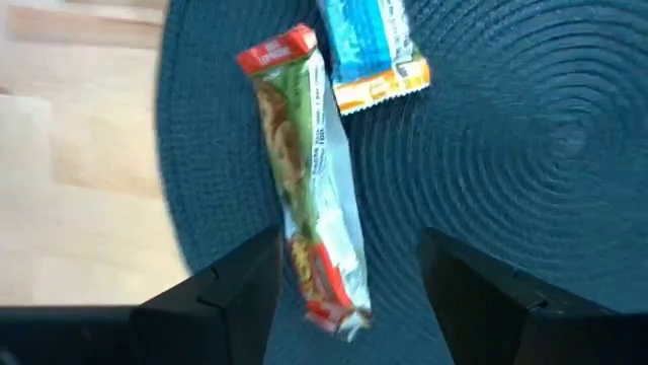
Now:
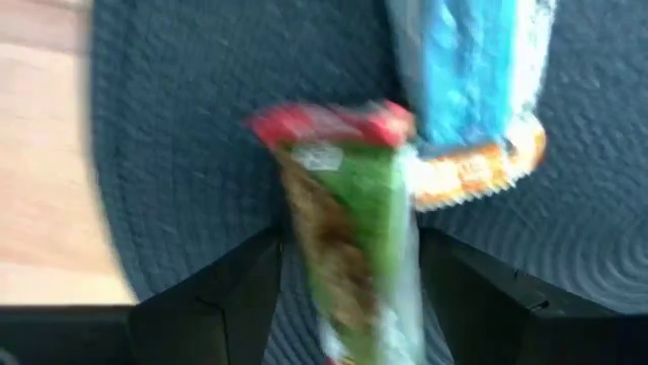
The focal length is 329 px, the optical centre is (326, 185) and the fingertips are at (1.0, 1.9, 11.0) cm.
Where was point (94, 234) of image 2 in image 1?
[151, 166]
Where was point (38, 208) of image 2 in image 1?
[119, 147]
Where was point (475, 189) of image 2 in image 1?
[380, 96]
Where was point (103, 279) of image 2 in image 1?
[155, 202]
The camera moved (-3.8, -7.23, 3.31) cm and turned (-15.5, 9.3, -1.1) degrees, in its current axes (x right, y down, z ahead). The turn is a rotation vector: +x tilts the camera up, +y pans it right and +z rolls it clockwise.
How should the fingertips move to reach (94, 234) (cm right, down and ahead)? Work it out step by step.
Same point in image 1: (151, 166)
Lens distortion: small
Without the rotation = (151, 166) rotated by (15.5, -9.3, 1.1) degrees = (63, 60)
Parallax in y = 60 − 234 = -174 px
Pixels from centre = 60 − 185 = -125 px
Depth = (focal length × move down − pixels from centre × move ahead) ÷ parallax = (329 × (-7.23) − (-125) × 3.31) ÷ (-174) = (-2378.67 − (-413.75)) ÷ (-174) = -1964.92 ÷ (-174) = 11.3 cm
Right of the camera = (x − centre x) × depth ÷ focal length = (94 − 326) × 11.3 ÷ 329 = -8.0 cm
Down from the camera = (y − centre y) × depth ÷ focal length = (234 − 185) × 11.3 ÷ 329 = 1.7 cm
Offset = (right, down, depth) − fingertips = (-8.0, 1.7, 11.3) − (1.0, 1.9, 11.0) = (-9.0, -0.2, 0.3) cm
If I closed now, would that point be between the fingertips? no
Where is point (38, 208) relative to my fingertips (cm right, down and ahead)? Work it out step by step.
Same point in image 1: (119, 147)
Lens distortion: small
Without the rotation = (119, 147) rotated by (15.5, -9.3, 1.1) degrees = (15, 33)
Parallax in y = 33 − 208 = -175 px
Pixels from centre = 33 − 185 = -152 px
Depth = (focal length × move down − pixels from centre × move ahead) ÷ parallax = (329 × (-7.23) − (-152) × 3.31) ÷ (-175) = (-2378.67 − (-503.12)) ÷ (-175) = -1875.55 ÷ (-175) = 10.7 cm
Right of the camera = (x − centre x) × depth ÷ focal length = (38 − 326) × 10.7 ÷ 329 = -9.4 cm
Down from the camera = (y − centre y) × depth ÷ focal length = (208 − 185) × 10.7 ÷ 329 = 0.7 cm
Offset = (right, down, depth) − fingertips = (-9.4, 0.7, 10.7) − (1.0, 1.9, 11.0) = (-10.4, -1.2, -0.3) cm
If I closed now, would that point be between the fingertips? no
